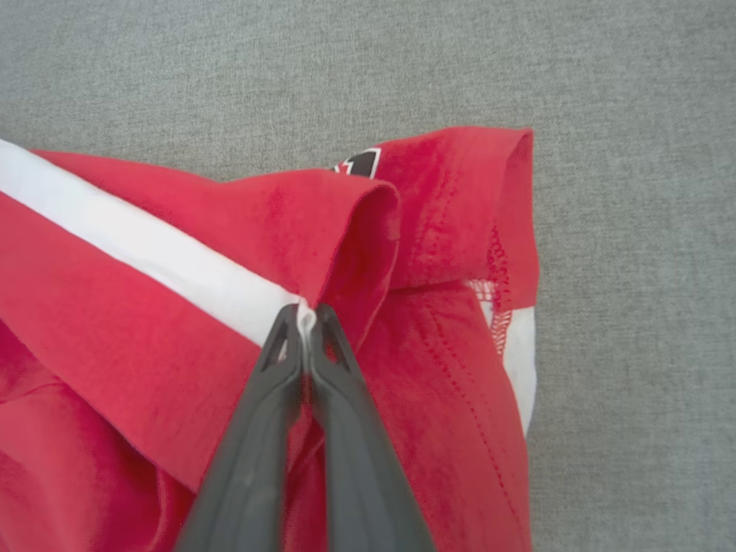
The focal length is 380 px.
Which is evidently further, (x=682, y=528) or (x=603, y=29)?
(x=603, y=29)

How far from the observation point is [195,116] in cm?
15.3

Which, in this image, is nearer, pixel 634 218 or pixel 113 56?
pixel 634 218

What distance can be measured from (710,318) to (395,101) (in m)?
0.127

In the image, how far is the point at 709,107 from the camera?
5.47 inches

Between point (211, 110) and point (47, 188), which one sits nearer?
point (47, 188)

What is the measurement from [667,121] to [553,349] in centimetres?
8.9

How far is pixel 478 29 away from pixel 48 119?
0.654 feet

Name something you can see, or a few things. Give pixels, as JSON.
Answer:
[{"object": "leg hem", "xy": [512, 231]}]

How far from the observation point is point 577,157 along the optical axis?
0.138 metres

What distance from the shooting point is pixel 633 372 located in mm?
127

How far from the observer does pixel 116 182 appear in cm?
12.4

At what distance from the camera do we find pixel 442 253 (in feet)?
0.364

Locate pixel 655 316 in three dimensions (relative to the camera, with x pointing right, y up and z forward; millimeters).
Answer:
(90, -13, 129)

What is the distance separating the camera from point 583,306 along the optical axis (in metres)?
0.130

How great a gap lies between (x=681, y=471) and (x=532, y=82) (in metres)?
0.138

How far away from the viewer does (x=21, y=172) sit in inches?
4.73

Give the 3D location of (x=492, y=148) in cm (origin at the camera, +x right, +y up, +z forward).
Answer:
(3.6, 3.8, 11.6)
